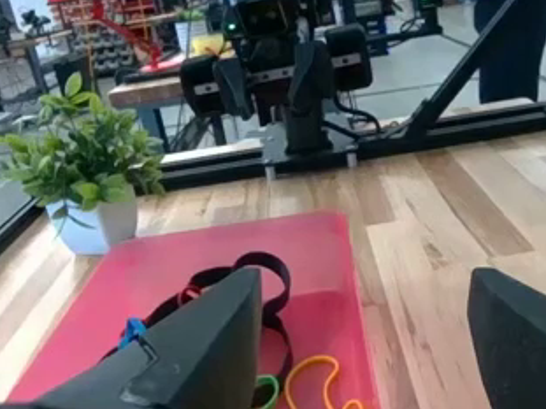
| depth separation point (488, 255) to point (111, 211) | 13.1 centimetres. |
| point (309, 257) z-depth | 46.4 centimetres. |
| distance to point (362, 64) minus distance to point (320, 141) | -19.1 centimetres. |
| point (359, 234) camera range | 55.5 centimetres. |
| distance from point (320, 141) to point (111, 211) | 29.5 centimetres. |
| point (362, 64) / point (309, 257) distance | 22.1 centimetres. |
